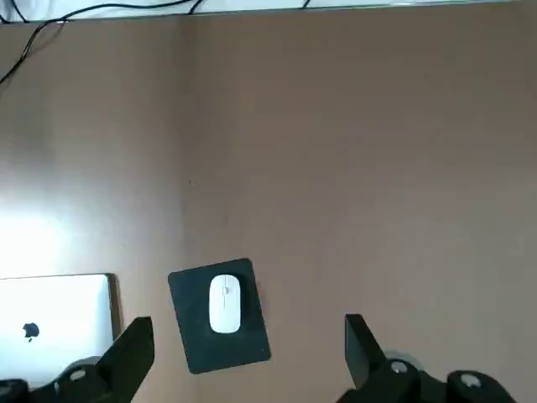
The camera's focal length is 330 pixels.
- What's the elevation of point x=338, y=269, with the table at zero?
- 0.0 centimeters
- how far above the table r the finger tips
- 45.5 centimeters
